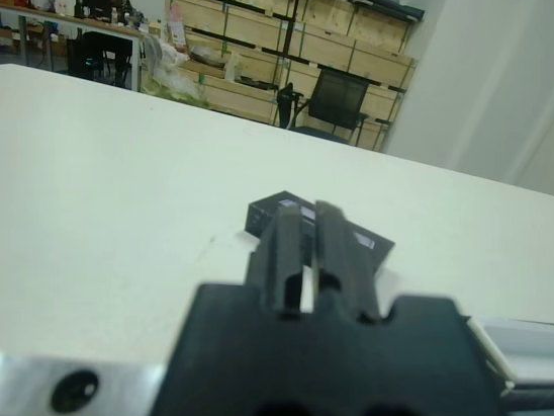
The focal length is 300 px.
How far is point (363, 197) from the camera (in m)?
0.388
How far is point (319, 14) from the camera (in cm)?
236.2
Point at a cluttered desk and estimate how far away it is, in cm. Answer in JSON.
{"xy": [60, 21], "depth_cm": 231.1}
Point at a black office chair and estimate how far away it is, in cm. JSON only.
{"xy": [329, 97], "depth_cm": 219.4}
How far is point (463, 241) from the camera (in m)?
0.347
